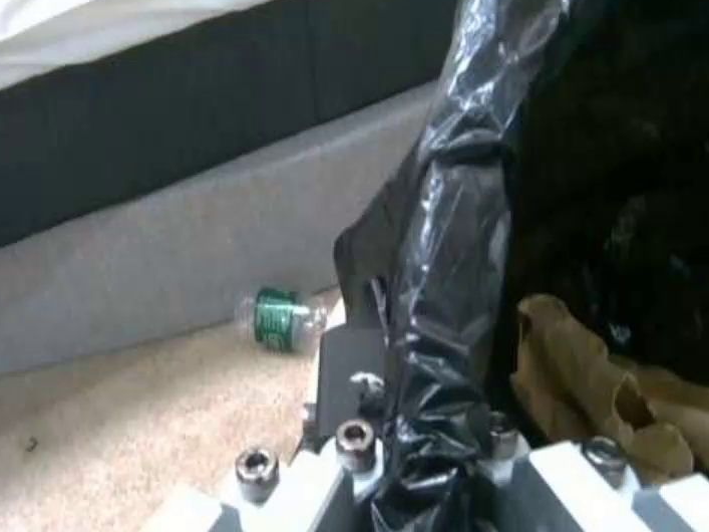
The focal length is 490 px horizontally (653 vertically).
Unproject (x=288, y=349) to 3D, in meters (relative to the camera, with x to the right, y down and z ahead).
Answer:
(-0.088, 0.084, 0.629)

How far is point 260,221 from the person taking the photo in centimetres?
62.4

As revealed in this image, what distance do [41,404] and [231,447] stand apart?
279 mm

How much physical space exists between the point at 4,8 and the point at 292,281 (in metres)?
0.39

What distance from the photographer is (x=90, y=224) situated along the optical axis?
1.853 feet

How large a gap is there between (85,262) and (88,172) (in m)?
0.11

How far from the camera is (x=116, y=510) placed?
49.5cm

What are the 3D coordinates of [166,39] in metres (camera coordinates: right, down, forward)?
(-0.197, -0.177, 0.506)

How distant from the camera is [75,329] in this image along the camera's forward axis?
631mm

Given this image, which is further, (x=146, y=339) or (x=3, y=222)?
(x=146, y=339)

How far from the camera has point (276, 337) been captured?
2.023ft

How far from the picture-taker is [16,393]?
61.8cm

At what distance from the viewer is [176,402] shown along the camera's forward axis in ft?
1.94

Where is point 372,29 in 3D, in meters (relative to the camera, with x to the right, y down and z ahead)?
(0.021, -0.213, 0.603)

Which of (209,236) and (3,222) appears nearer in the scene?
(3,222)

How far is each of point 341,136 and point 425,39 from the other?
144 mm

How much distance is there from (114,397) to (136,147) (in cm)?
24.7

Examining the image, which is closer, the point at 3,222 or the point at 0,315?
the point at 3,222

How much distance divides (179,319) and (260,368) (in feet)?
0.44

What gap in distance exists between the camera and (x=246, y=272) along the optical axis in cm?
65.0

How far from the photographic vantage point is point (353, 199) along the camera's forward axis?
2.189ft
